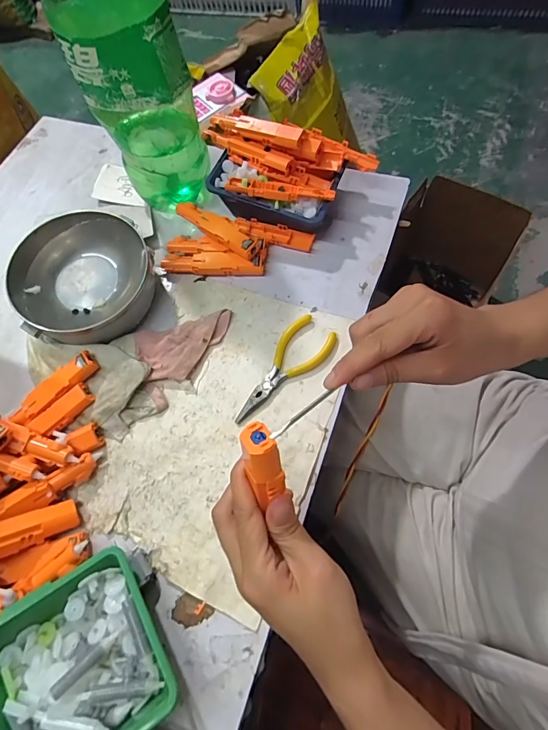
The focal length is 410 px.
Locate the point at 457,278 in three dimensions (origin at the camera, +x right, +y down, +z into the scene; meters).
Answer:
(0.499, -0.245, 1.128)

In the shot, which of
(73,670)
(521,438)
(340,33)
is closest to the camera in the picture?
(73,670)

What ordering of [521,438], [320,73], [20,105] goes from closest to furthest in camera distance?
[521,438] → [320,73] → [20,105]

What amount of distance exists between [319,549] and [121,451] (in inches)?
8.52

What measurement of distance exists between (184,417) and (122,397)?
6.4 cm

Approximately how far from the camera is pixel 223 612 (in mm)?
345

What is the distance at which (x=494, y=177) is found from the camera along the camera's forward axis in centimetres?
122.9

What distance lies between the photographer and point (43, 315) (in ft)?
1.336

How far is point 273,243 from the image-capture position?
46.9 cm

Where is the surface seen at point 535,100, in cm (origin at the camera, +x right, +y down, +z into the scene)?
(85.3, -87.2, 128.4)

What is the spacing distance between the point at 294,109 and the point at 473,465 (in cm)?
50.8

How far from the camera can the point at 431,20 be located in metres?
1.413

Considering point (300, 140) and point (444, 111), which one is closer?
point (300, 140)

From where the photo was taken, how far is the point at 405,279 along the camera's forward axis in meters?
1.186

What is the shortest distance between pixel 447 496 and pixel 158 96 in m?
0.510

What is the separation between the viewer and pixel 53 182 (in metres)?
0.542

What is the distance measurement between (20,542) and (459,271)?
1139mm

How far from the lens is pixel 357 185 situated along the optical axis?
49.0cm

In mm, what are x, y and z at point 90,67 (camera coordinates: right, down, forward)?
(-165, -268, 322)

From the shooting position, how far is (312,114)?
0.576 metres

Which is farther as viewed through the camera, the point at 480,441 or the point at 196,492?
the point at 480,441

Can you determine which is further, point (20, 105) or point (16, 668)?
point (20, 105)

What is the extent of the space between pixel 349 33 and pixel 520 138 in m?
0.797
